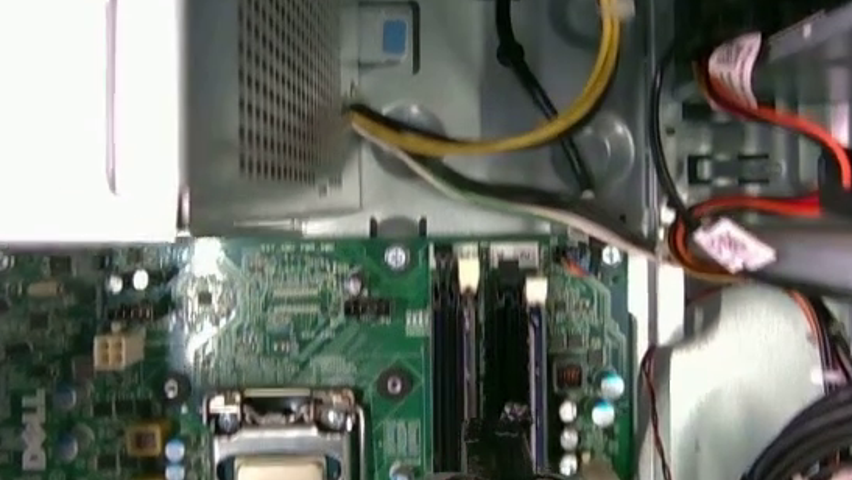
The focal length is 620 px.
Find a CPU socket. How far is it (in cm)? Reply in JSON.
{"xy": [287, 443], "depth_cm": 20.3}
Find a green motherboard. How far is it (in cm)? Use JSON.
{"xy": [137, 381], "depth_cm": 20.7}
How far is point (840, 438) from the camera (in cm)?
15.7
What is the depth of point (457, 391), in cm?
20.6
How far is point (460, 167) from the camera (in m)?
0.218
